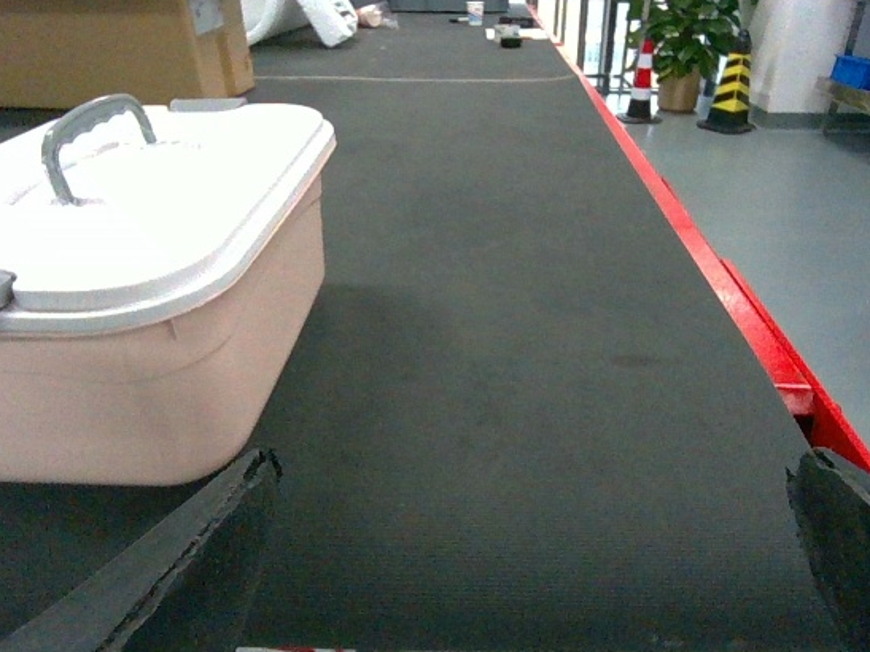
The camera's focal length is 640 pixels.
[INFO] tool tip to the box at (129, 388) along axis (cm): 17.9
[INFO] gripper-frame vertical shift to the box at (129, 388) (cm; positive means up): -11.6
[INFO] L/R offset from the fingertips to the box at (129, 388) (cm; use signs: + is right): -18.3
